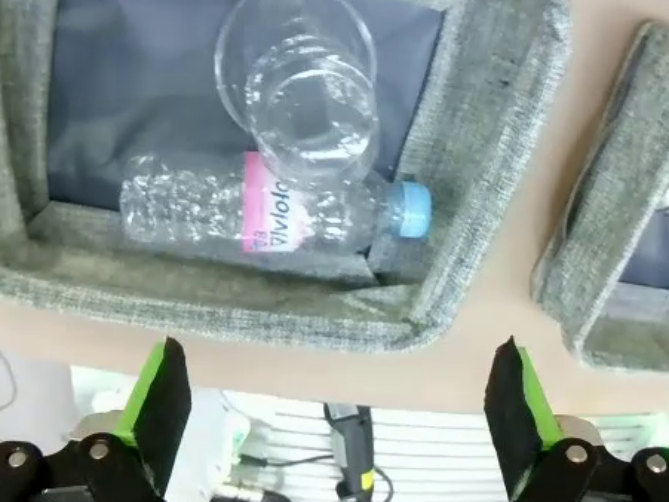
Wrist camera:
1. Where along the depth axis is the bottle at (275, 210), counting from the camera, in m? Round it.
About 0.27 metres.
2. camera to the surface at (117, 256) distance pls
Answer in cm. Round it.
About 32 centimetres.
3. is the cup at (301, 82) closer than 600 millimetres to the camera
Yes.
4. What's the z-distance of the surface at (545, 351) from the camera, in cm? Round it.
About 42 centimetres.
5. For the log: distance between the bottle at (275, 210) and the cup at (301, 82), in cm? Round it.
About 7 centimetres.
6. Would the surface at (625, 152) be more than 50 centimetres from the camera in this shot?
No.
